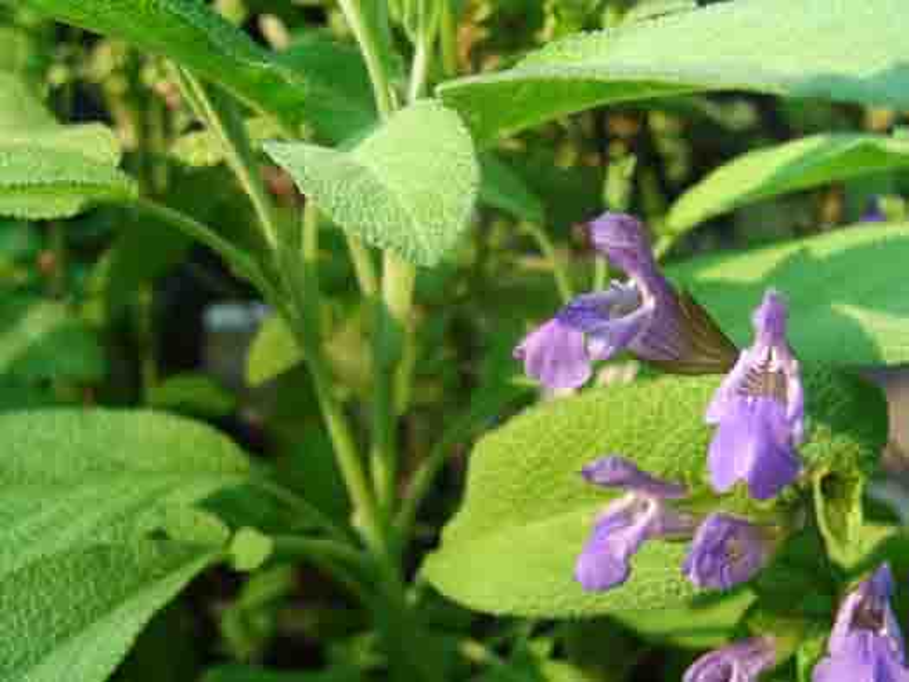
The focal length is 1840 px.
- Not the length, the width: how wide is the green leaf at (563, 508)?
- roughly 1.2 inches
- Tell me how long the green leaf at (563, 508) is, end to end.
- roughly 2.7 inches
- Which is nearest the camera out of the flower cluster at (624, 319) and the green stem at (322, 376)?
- the flower cluster
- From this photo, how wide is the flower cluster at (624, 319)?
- roughly 1.0 inches
